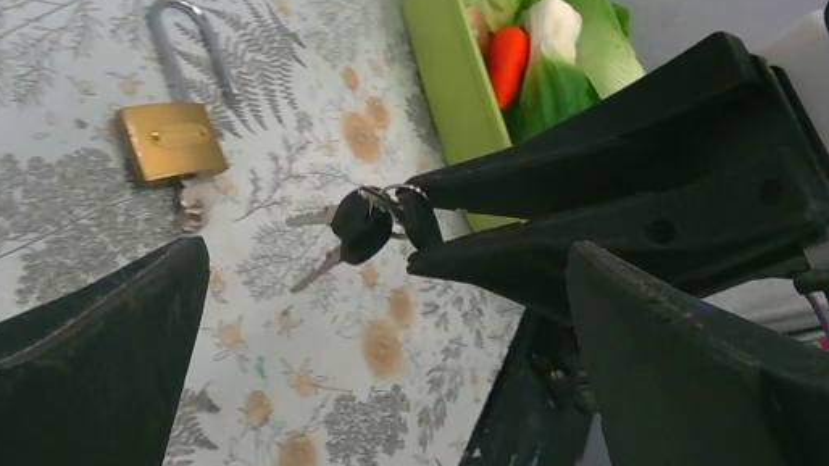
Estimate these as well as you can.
**Question:** Approach-axis distance from fingertips to the brass padlock at (x=171, y=141), please. Report lengths in cm. Digits only.
**Answer:** 16.2

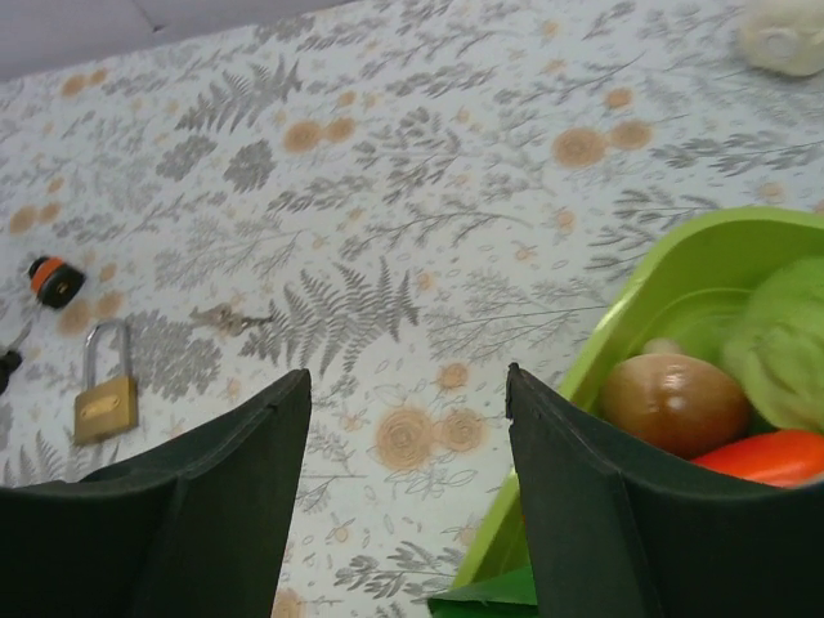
**Question:** Approach-axis distance from fingertips to the brass padlock, please. Report lengths in cm. Digits only.
**Answer:** 13.1

